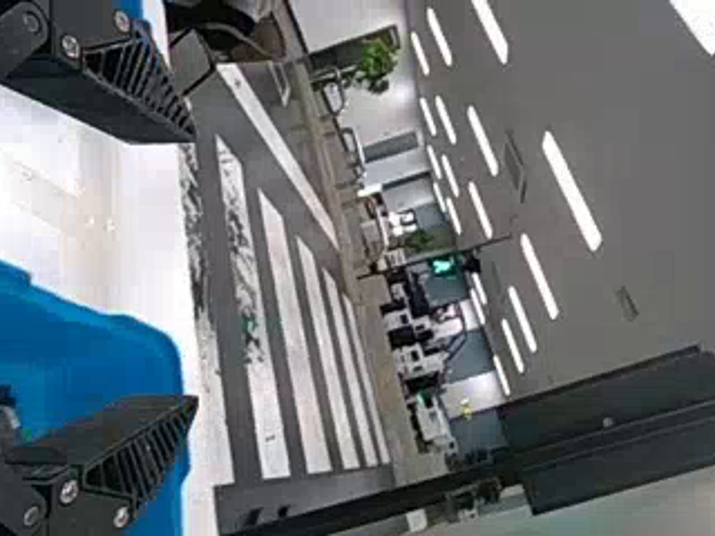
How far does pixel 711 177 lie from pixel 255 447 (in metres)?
2.79

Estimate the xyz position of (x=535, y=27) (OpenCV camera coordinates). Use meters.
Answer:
(1.570, -2.123, 4.208)

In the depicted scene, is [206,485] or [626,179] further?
[626,179]

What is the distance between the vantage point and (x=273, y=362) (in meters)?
3.11

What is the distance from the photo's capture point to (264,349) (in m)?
3.03

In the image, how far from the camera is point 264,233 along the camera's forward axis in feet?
12.39

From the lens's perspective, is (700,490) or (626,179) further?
(626,179)

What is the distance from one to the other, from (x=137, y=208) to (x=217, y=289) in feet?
6.86

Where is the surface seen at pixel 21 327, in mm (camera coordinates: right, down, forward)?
(-224, 39, 326)

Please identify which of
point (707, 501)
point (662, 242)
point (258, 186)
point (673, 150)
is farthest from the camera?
point (258, 186)

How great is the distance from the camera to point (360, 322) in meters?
7.10

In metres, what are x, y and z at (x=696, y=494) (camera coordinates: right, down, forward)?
(1.360, 0.912, 1.901)

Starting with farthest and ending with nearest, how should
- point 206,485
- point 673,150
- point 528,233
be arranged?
1. point 528,233
2. point 673,150
3. point 206,485

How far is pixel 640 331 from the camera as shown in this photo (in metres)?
4.07

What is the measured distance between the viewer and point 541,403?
1.56m

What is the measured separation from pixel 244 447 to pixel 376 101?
6683 millimetres

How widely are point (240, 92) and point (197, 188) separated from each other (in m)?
1.95

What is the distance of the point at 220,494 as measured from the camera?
6.658ft

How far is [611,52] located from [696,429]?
2644 millimetres

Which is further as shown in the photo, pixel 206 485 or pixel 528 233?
pixel 528 233

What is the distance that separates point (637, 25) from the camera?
9.071ft

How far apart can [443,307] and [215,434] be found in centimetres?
728.1

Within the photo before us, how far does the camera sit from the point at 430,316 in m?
9.17
